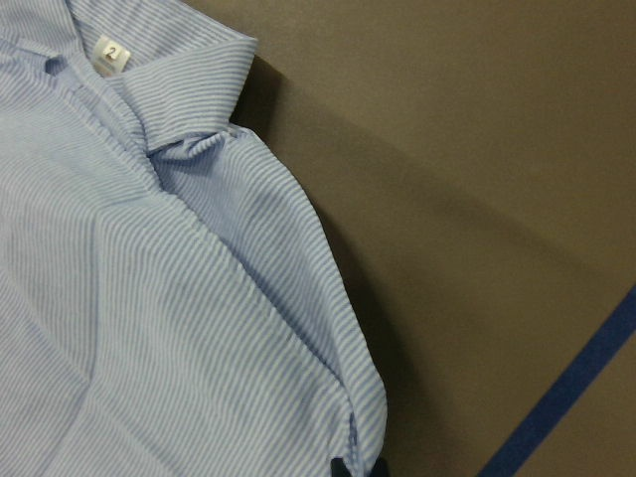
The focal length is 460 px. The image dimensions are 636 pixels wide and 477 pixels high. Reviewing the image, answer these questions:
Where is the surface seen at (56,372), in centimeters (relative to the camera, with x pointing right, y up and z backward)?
(-12.7, -6.5, -22.2)

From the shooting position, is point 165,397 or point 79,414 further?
point 79,414

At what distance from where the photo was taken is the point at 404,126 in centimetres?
20.3

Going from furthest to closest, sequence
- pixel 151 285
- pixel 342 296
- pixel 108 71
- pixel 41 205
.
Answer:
pixel 108 71 > pixel 41 205 > pixel 151 285 > pixel 342 296

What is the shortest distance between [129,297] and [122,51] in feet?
0.42

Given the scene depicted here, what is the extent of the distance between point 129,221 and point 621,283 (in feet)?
0.66

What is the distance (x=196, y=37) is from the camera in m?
0.22

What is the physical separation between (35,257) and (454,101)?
0.679 ft

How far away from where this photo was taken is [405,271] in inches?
7.82

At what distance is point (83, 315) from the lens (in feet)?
0.69

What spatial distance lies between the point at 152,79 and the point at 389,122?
0.12 m

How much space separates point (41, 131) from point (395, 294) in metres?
0.20

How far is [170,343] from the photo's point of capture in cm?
18.7

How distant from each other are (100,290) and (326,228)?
10.5 cm

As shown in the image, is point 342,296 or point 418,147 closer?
point 342,296

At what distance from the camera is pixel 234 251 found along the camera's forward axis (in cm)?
20.1

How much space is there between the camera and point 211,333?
0.18 meters

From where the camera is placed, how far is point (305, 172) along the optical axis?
21.5cm

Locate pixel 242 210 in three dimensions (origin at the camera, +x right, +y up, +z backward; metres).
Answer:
(-0.033, 0.012, -0.197)

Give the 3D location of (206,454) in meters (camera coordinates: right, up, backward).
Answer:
(-0.044, -0.085, -0.179)

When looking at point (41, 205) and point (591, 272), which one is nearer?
point (591, 272)

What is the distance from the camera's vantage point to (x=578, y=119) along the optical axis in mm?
183

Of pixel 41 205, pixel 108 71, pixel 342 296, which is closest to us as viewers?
pixel 342 296
